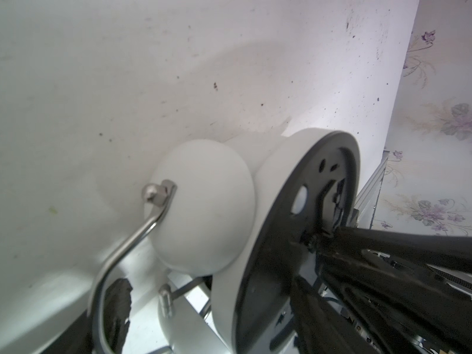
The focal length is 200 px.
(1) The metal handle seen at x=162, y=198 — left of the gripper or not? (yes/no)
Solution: Yes.
